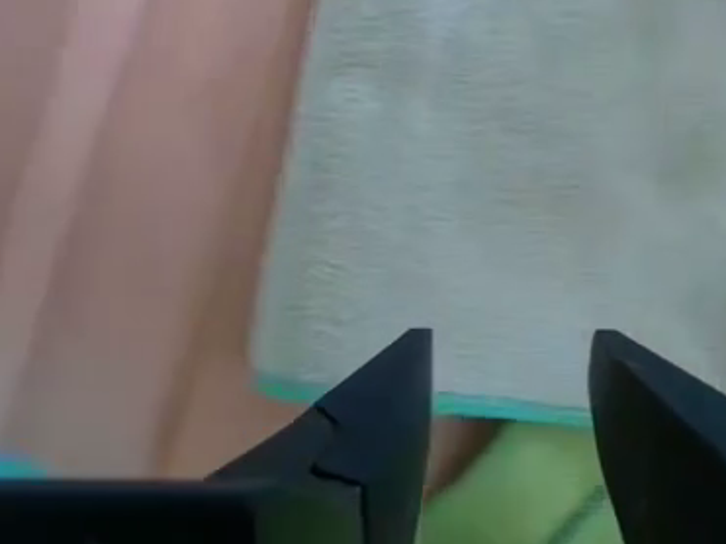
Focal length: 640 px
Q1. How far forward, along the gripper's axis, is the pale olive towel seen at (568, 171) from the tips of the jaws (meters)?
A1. Approx. 0.107 m

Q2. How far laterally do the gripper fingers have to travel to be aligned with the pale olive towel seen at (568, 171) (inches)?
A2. Right 1.0 in

